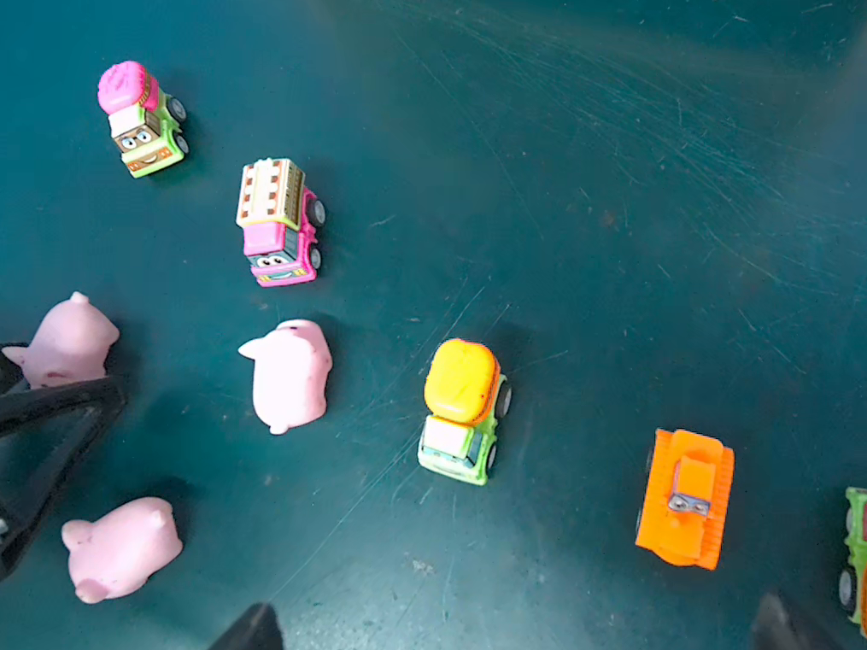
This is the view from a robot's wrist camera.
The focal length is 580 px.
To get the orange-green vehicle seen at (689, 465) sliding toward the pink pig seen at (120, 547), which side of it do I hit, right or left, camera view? right
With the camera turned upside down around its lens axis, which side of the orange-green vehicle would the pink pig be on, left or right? right
